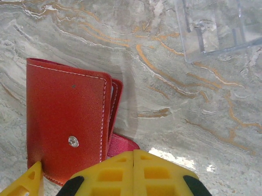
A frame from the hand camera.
In the tool frame, the red card holder located at (65, 126) is offset from the fingertips by 2 in to the left, 0 in up and 1 in forward.
